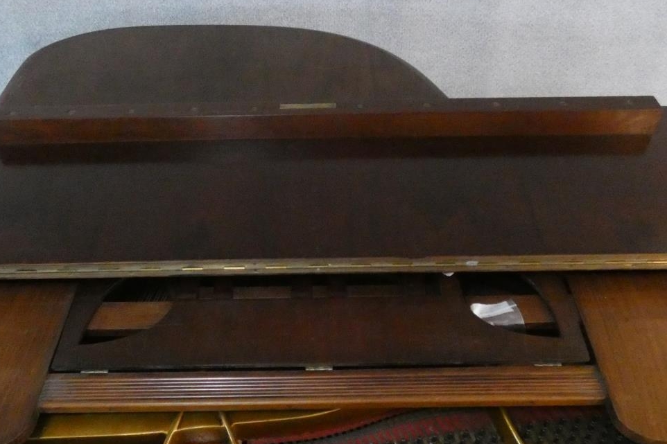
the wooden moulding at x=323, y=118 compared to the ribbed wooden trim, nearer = the ribbed wooden trim
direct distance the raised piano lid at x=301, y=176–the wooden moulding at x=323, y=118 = 0.15 metres
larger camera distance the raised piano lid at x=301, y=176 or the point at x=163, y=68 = the point at x=163, y=68
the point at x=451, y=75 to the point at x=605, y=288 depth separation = 0.72 metres
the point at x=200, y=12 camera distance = 1.98 metres
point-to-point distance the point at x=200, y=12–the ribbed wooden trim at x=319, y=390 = 1.11 metres
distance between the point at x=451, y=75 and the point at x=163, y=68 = 0.75 metres
